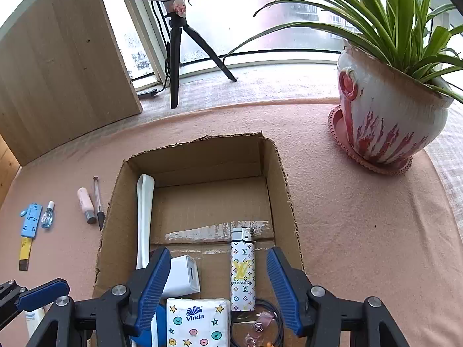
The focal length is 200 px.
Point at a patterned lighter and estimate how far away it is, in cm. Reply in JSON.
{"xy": [243, 258], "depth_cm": 18.3}
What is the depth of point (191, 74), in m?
0.436
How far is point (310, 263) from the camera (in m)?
0.183
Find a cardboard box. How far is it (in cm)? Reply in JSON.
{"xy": [217, 184], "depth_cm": 24.7}
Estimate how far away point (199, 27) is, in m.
0.352
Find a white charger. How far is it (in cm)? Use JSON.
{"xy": [182, 281], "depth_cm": 16.7}
